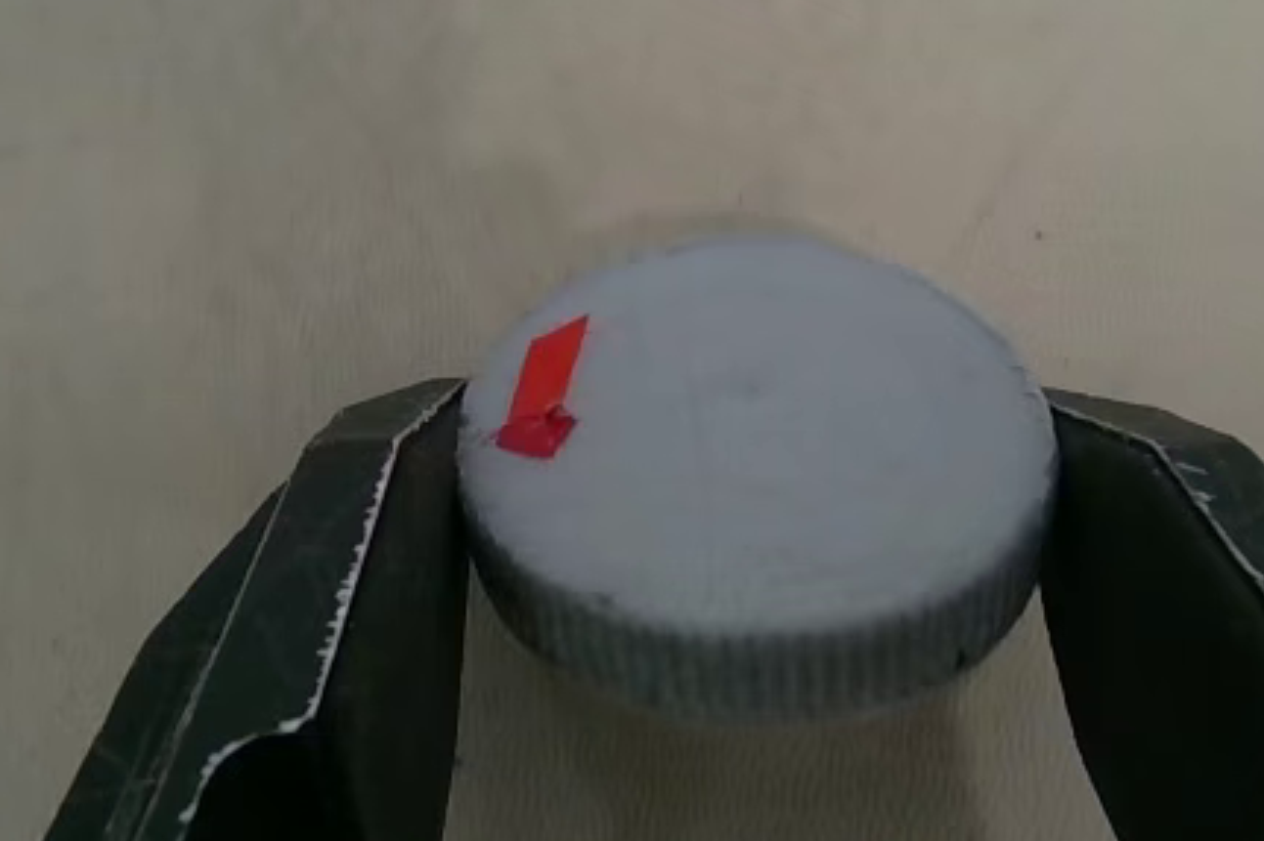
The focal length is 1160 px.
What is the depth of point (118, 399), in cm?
11.5
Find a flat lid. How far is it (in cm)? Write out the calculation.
Location: (755, 476)
Edge pixels: (458, 474), (1054, 474)
Size in pixels = 1054 − 458 = 596 px
Real size ≈ 4.4 cm
Distance from the camera = focal length × real size ÷ size in pixels = 1160 × 4.4 ÷ 596 = 8.6 cm
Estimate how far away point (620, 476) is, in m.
0.084
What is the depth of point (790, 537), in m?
0.080
